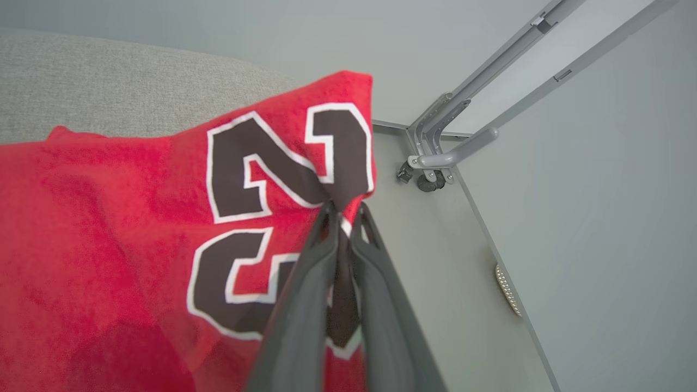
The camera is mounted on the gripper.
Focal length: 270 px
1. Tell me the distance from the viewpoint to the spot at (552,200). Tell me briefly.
The spot at (552,200) sits 62.3 cm from the camera.
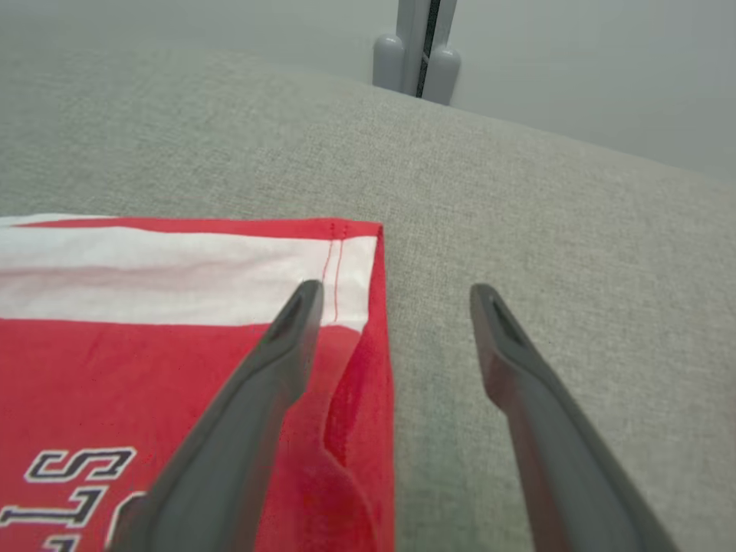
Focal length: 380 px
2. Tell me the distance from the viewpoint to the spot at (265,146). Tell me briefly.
The spot at (265,146) sits 18.7 cm from the camera.
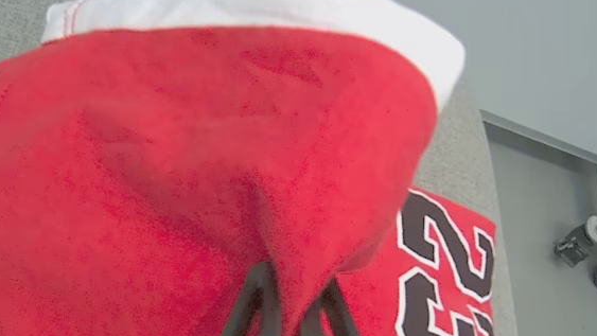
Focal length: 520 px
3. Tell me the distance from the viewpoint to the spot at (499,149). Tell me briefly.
The spot at (499,149) sits 83.0 cm from the camera.
